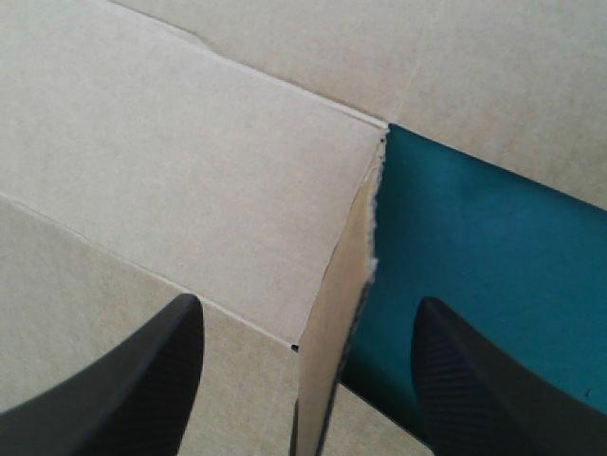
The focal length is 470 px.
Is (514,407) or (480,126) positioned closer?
(514,407)

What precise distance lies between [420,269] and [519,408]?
0.352ft

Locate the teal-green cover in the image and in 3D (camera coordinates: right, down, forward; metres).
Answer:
(474, 218), at (0.060, 0.004, 0.163)

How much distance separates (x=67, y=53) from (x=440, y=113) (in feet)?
0.52

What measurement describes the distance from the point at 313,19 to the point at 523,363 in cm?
14.6

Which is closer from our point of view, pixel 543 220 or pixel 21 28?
pixel 543 220

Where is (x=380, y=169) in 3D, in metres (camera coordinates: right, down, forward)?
(0.028, -0.013, 0.167)

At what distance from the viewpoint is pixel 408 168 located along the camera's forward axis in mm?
166

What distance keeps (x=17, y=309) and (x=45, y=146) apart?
0.401 feet

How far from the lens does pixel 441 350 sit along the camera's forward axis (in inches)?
3.94

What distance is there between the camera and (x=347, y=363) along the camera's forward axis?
0.21 metres

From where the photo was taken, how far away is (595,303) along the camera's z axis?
159 millimetres

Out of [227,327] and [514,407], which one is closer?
[514,407]

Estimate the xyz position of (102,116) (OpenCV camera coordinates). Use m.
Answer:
(-0.088, -0.040, 0.208)

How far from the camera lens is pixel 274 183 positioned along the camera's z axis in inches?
7.37

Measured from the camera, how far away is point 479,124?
5.91 inches

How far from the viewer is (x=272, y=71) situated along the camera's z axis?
0.560 feet

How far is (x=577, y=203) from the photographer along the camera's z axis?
0.15 metres
